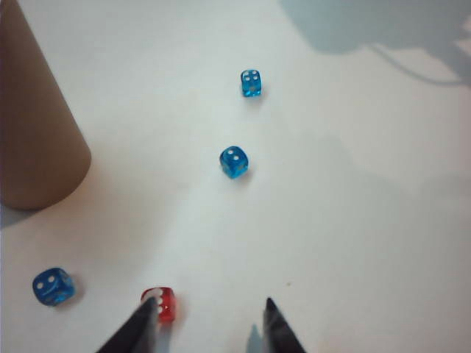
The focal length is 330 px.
Question: If the blue die near (53, 286) and the red die near (164, 296) traded places, would the blue die near (53, 286) then be on the right or left of the red die near (164, 296) in the photo?
Answer: right

Question: If the red die near (164, 296) were shoved sideways into the blue die near (53, 286), which side of the red die near (164, 296) would take the hit, right or left, as the camera sees it?
Answer: left

